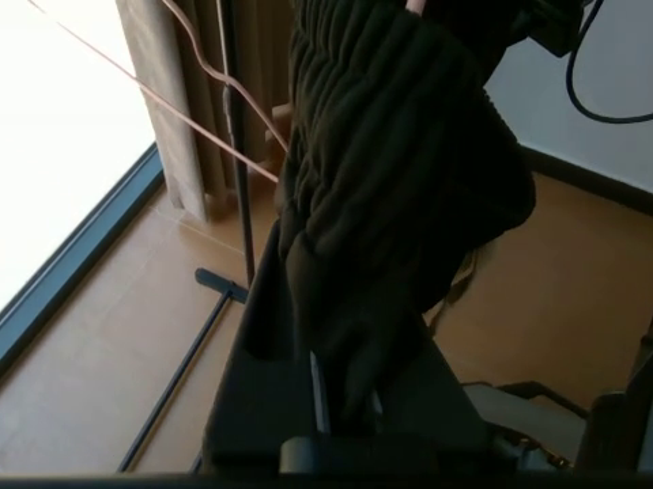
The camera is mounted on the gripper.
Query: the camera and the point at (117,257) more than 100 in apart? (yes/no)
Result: No.
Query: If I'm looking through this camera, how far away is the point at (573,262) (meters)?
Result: ~1.509 m.
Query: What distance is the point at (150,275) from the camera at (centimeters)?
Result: ~130.7 cm.
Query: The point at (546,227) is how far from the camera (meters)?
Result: ~1.576 m.
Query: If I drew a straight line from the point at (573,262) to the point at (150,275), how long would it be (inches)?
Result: ~52.7 in.
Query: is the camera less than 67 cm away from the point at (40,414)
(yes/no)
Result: No.
